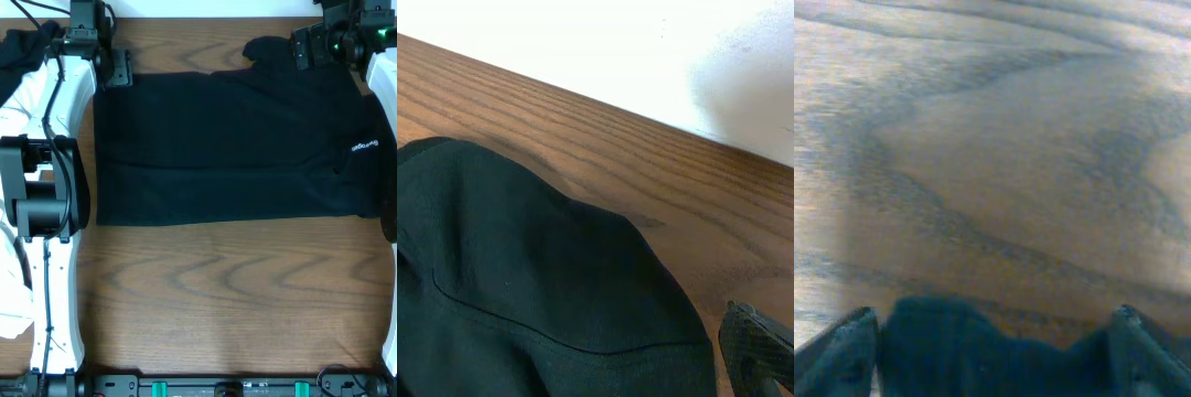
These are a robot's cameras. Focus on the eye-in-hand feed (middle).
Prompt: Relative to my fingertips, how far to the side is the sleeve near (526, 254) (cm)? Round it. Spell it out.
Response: left one centimetre

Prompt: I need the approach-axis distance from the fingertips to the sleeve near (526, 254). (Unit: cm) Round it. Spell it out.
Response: ten centimetres

